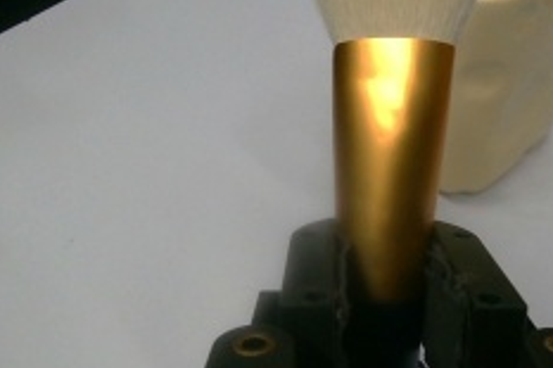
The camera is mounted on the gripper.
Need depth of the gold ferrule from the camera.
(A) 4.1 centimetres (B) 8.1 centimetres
(B) 8.1 centimetres
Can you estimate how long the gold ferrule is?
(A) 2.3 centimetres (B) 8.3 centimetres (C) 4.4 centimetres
(C) 4.4 centimetres
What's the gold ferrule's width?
1.8 centimetres
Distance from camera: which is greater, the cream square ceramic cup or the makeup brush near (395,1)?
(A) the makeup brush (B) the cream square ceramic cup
(B) the cream square ceramic cup
